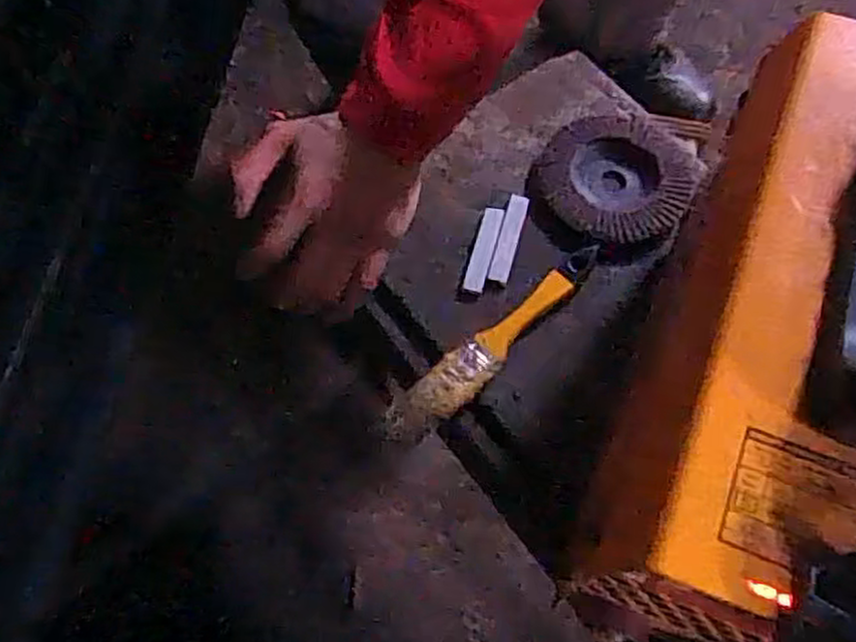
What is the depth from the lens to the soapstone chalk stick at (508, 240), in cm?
47.3
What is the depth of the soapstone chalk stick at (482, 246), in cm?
47.1
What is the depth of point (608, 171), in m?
0.489
